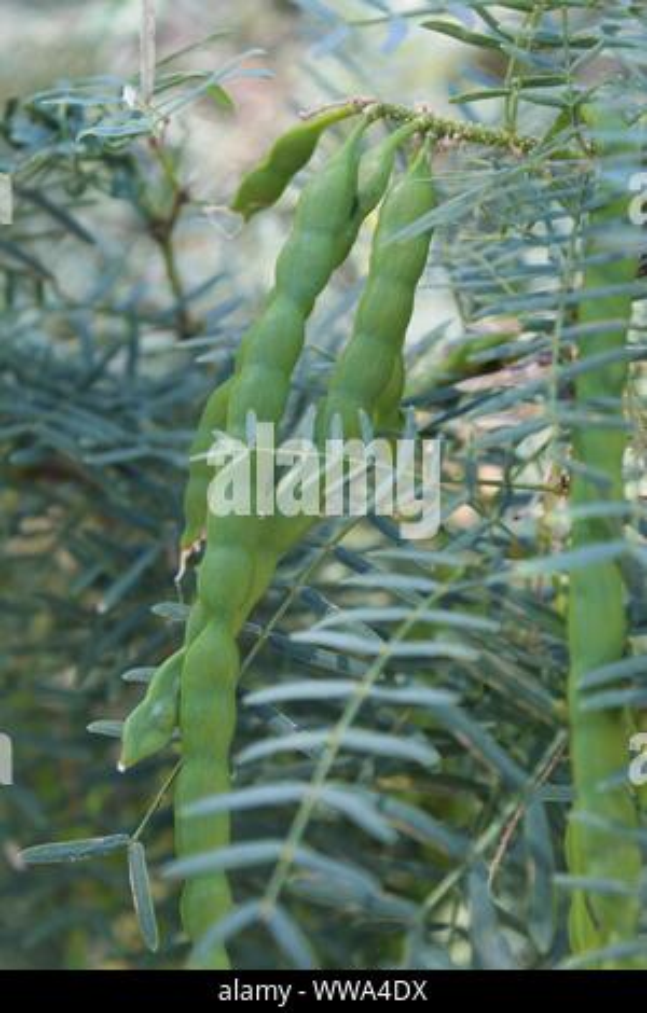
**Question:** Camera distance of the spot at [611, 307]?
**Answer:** 18.2 in

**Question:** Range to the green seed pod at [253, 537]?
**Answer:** 19.2 in

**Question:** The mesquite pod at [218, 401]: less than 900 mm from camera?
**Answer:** yes

